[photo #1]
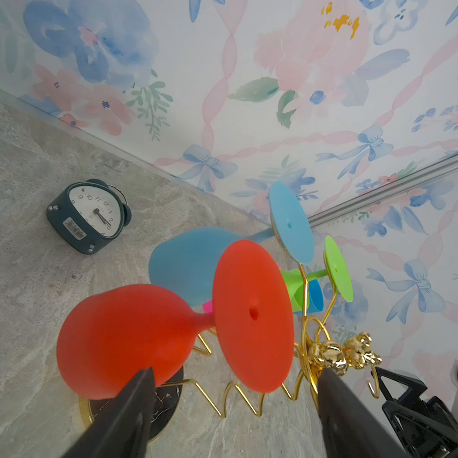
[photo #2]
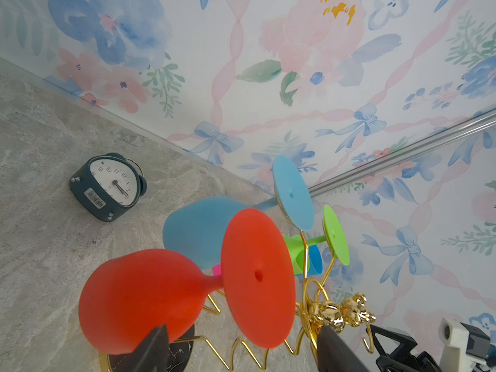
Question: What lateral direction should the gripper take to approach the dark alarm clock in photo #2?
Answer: left

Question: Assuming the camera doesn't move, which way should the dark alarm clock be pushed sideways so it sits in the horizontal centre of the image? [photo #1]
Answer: right

